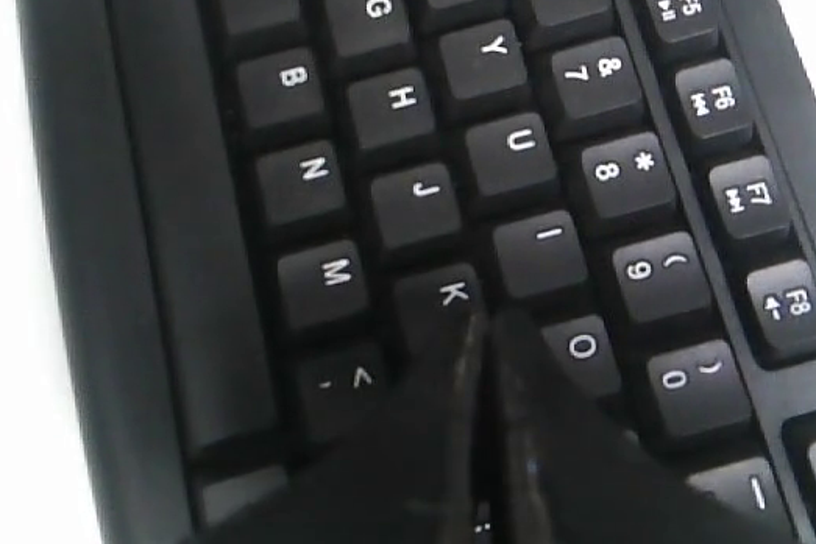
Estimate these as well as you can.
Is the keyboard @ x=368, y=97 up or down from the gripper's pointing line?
up
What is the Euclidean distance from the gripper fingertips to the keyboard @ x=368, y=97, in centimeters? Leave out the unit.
6.1
